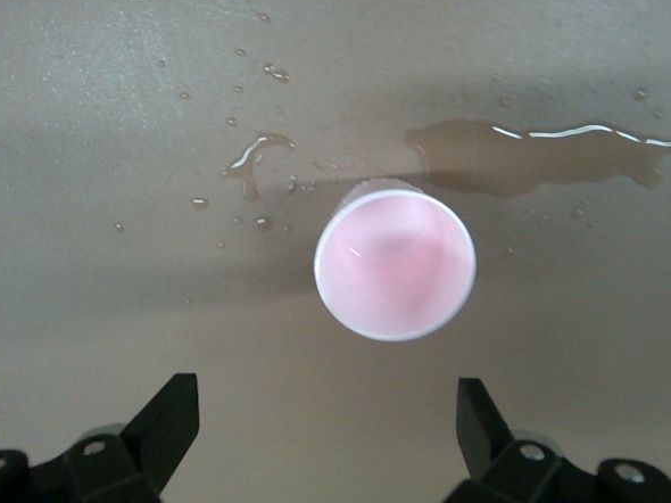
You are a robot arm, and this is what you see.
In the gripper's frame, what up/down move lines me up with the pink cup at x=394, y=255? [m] It's 0.037 metres up in the gripper's frame.
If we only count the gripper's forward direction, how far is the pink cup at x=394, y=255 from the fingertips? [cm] 13.5 centimetres more.
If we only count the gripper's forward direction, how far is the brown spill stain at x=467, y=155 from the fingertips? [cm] 12.4 centimetres more.
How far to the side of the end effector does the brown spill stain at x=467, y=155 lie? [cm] Just about 8.1 centimetres to the right.
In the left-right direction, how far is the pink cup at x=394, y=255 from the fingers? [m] I'd say 0.035 metres to the right.
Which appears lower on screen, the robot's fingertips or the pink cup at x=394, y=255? The robot's fingertips are lower in the photo.
